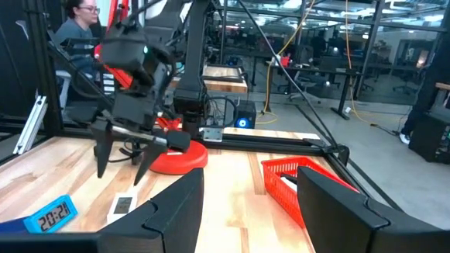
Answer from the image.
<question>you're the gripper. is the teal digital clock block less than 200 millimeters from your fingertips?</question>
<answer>Nope</answer>
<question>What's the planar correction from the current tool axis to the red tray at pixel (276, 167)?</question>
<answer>80 millimeters right, 180 millimeters down</answer>
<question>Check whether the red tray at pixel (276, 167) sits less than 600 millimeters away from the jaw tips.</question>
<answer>Yep</answer>
